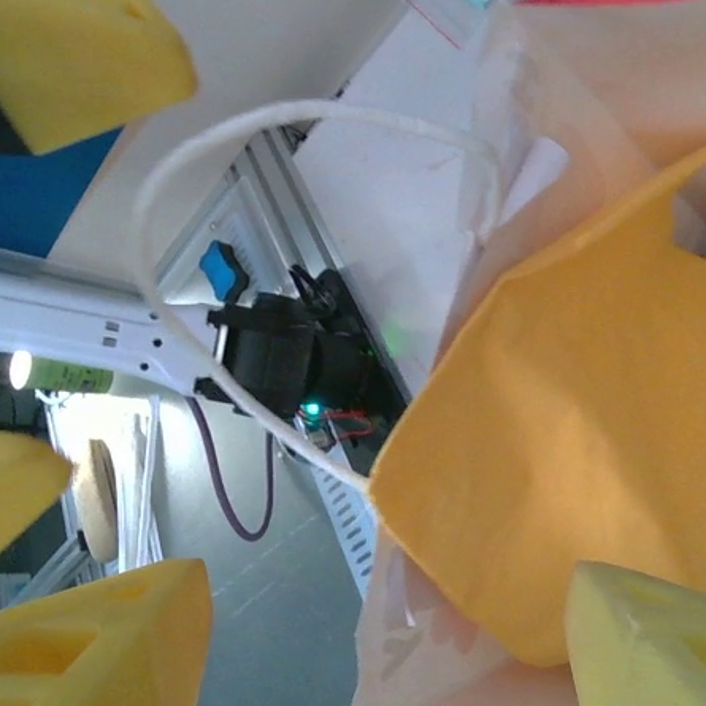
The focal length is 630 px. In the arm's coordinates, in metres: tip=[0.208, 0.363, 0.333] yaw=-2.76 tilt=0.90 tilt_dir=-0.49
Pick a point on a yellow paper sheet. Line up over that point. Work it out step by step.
Yellow paper sheet: at (638, 446)
Where the gripper would land: (657, 531)
Error right in the picture: about -0.004 m
Error up in the picture: about 0.027 m
Picture right, in the arm's axes = (cos(yaw), sin(yaw)) = (cos(-2.76), sin(-2.76)) = (-0.928, -0.372)
Picture up, in the arm's axes = (-sin(yaw), cos(yaw)) = (0.372, -0.928)
Move = error right * picture right + error up * picture up = -0.004 * (-0.928, -0.372) + 0.027 * (0.372, -0.928) = (0.014, -0.024) m
Target = tip + move = (0.208, 0.363) + (0.014, -0.024) = (0.222, 0.339) m
Length of the move = sqrt(0.014^2 + (-0.024)^2) = 0.028 m
Lined up already (within 0.02 m)? 0.028 >= 0.02, so no
